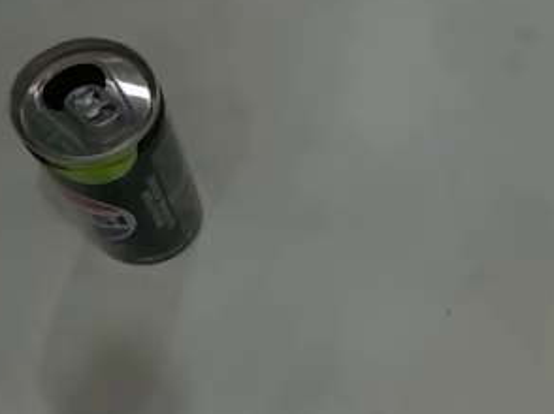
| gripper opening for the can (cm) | 4.8 |
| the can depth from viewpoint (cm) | 25.4 |
